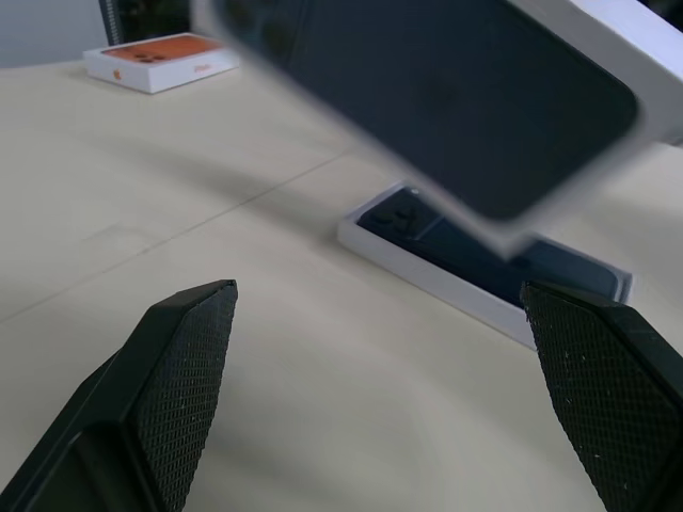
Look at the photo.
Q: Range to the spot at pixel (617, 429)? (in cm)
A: Approx. 6.7 centimeters
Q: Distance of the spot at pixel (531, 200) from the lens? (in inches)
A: Approx. 6.2 inches
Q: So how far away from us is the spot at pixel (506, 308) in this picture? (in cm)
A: Approx. 23.0 centimeters
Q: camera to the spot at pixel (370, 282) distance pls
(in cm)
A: Approx. 26.0 centimeters
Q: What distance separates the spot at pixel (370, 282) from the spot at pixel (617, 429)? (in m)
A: Approx. 0.195 meters
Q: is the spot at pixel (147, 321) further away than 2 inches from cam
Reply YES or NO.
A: YES
